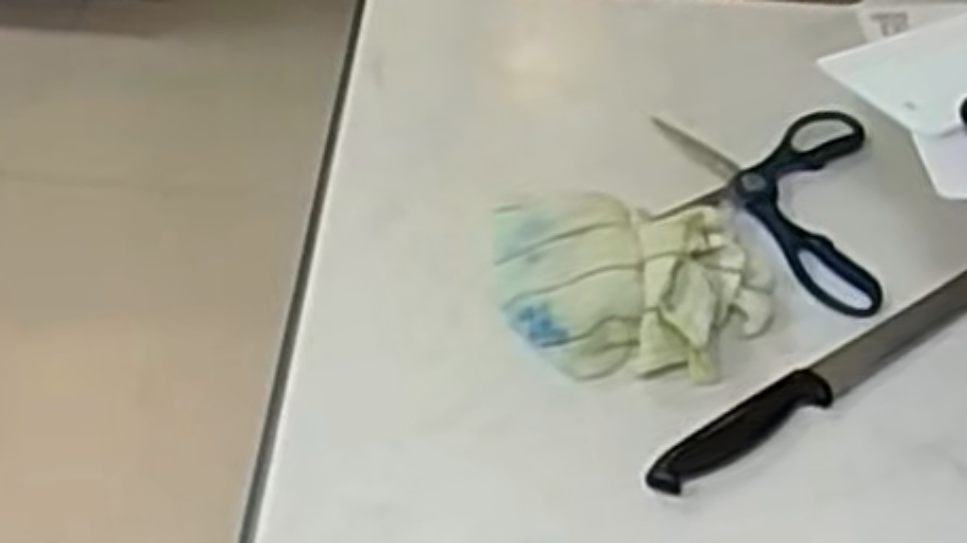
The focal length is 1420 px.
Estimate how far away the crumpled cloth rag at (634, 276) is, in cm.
84.4
